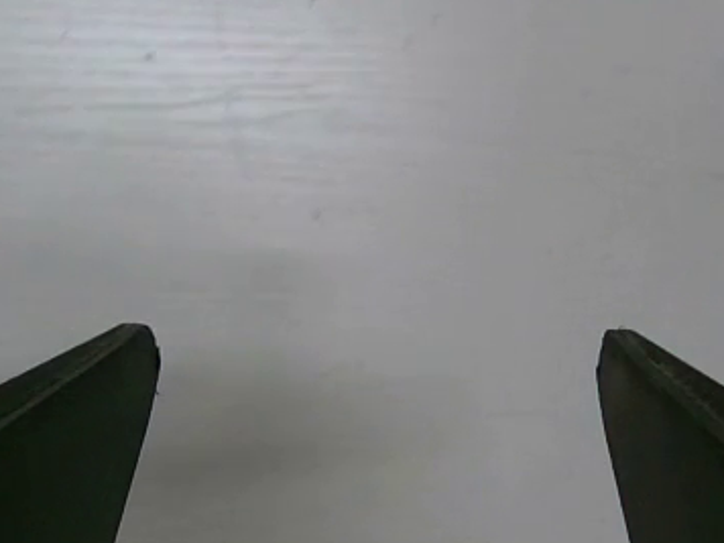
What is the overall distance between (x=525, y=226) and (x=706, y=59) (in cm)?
10.5

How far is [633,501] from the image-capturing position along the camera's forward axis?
0.413ft

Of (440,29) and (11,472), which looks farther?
(440,29)

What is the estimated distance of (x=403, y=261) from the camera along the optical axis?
279mm

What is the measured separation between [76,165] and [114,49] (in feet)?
0.124

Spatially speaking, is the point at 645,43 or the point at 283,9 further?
the point at 645,43

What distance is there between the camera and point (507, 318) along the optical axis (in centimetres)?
29.1

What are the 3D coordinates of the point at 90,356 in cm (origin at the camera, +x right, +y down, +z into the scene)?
(-4.3, 1.3, 12.8)

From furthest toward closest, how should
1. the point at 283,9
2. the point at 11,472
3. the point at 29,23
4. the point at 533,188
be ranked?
the point at 533,188
the point at 283,9
the point at 29,23
the point at 11,472

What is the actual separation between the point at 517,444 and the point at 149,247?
0.150 meters

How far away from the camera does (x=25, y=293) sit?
245 millimetres

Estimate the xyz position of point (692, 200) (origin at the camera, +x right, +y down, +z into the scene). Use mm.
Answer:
(132, -29, 312)

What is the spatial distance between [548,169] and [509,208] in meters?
0.021

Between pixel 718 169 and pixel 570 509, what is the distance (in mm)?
148

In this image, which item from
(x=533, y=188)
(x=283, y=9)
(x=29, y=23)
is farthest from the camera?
(x=533, y=188)

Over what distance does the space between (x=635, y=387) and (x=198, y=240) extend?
6.61 inches

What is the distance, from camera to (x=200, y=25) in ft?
0.839

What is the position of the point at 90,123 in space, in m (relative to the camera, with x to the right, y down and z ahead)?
(-0.083, -0.046, 0.248)

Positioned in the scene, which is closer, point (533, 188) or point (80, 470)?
point (80, 470)

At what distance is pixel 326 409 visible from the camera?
27.4 cm

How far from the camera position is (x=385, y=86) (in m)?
0.274

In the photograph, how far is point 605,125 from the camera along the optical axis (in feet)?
0.981

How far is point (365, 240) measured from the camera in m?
0.275
